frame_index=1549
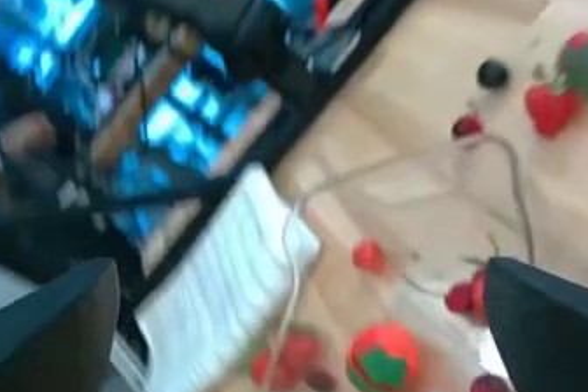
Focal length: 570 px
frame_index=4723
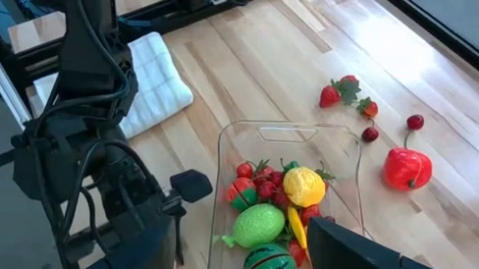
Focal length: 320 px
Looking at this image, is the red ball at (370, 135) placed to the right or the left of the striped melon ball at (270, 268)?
right

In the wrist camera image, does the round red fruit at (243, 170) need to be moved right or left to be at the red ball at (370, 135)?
right

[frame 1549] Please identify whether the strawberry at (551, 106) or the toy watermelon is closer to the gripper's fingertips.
toy watermelon

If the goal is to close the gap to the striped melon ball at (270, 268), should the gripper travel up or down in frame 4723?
down

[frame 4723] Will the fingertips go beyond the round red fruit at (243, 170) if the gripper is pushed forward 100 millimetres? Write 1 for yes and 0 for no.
0

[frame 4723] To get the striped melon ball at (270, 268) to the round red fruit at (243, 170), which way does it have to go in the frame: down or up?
up

